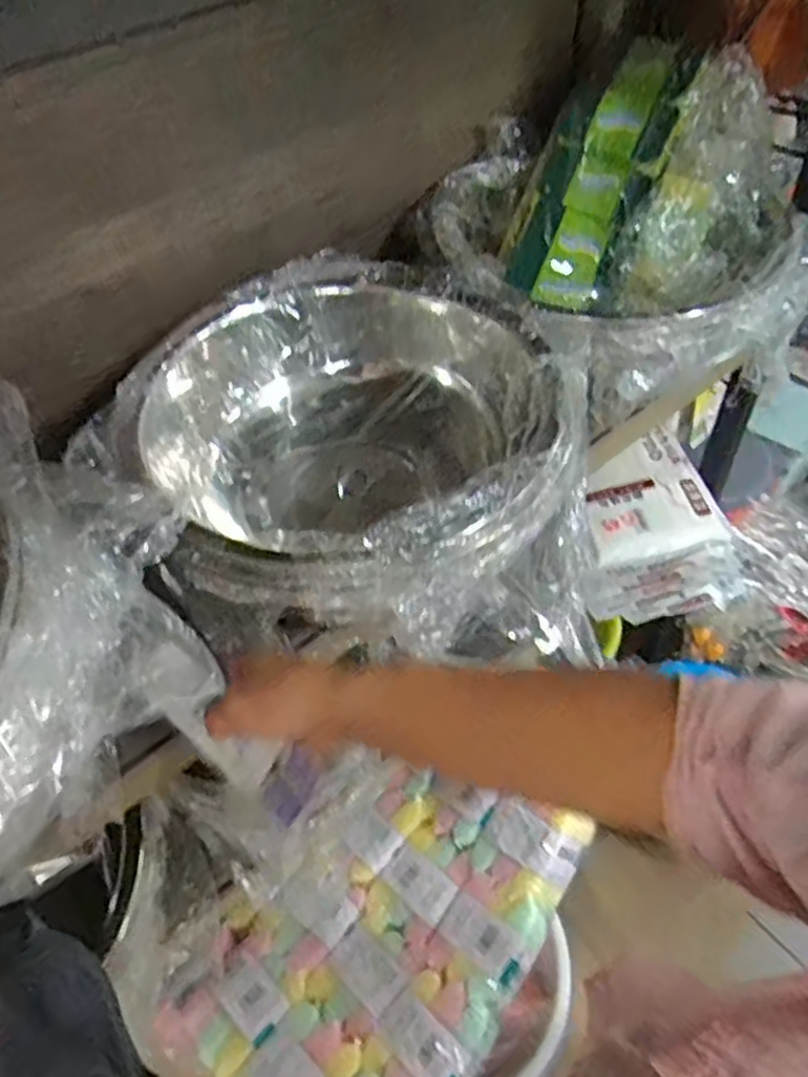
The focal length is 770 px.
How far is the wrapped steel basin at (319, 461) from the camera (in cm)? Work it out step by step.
Endpoints: (110, 437), (584, 437)
Actual span ≈ 38.0 cm
Apparent span = 584 - 110 = 474 px
Depth = focal length * actual span / apparent span = 770 * 38.0 / 474 = 61.7 cm
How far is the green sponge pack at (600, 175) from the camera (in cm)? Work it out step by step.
Endpoints: (658, 39), (540, 306)
Actual span ≈ 29.9 cm
Apparent span = sqrt((658 - 540)^2 + (306 - 39)^2) = 292 px
Depth = focal length * actual span / apparent span = 770 * 29.9 / 292 = 78.8 cm
